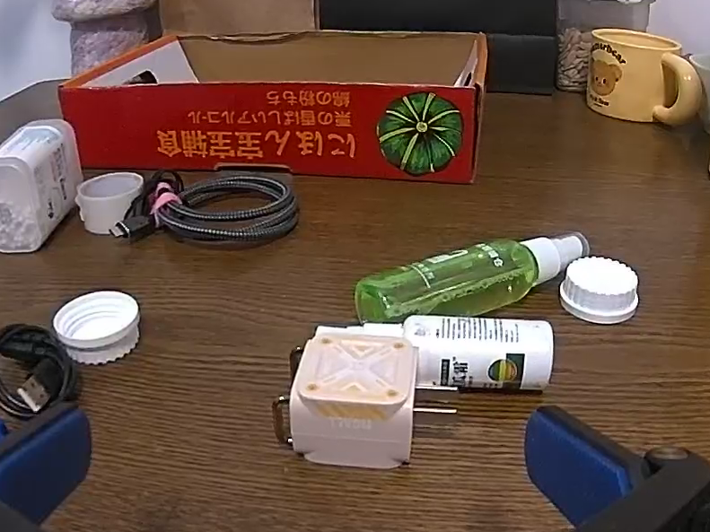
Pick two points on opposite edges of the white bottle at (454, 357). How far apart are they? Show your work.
Physical size ≈ 2.9 cm
Opposite edges: (454, 317), (454, 389)
Size in pixels = 389 − 317 = 72 px
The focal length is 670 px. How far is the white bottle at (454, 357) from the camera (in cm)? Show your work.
Depth = focal length × physical size ÷ size in pixels = 670 × 2.9 ÷ 72 = 27.0 cm
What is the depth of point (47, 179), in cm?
40.0
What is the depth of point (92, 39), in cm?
75.9
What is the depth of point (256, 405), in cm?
26.8
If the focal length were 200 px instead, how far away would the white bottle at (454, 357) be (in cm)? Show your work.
Depth = focal length × physical size ÷ size in pixels = 200 × 2.9 ÷ 72 = 8.1 cm
